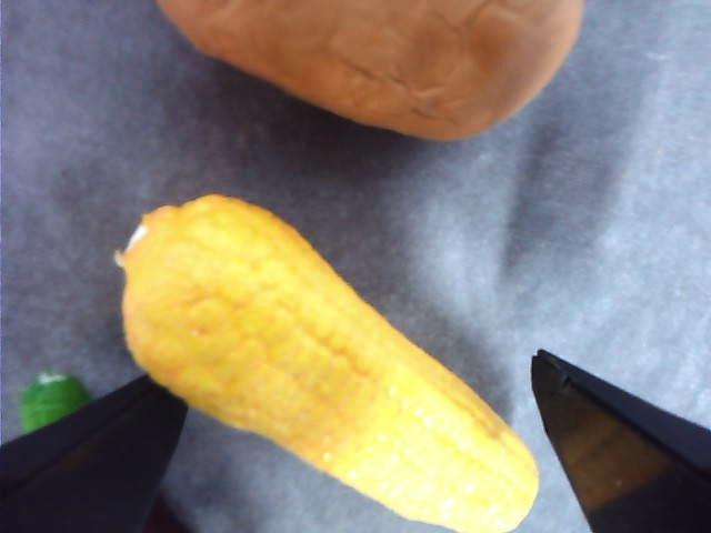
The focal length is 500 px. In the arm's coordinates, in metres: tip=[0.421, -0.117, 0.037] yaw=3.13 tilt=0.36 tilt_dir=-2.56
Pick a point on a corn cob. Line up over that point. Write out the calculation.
Corn cob: at (312, 368)
Spot straight below the gripper: (363, 369)
Offset right in the image ≈ -0.017 m
Offset up in the image ≈ 0.008 m
Image right, in the arm's axes = (cos(yaw), sin(yaw)) = (cos(3.13), sin(3.13)) = (-1.000, 0.012)
Image up, in the arm's axes = (-sin(yaw), cos(yaw)) = (-0.012, -1.000)
Move = offset right × image right + offset up × image up = -0.017 × (-1.000, 0.012) + 0.008 × (-0.012, -1.000) = (0.017, -0.008) m
New position = tip + move = (0.421, -0.117) + (0.017, -0.008) = (0.438, -0.125) m
Distance to move = √(0.017² + (-0.008)²) = 0.019 m
Already lined up (within 0.02 m)? 0.019 < 0.02, so yes
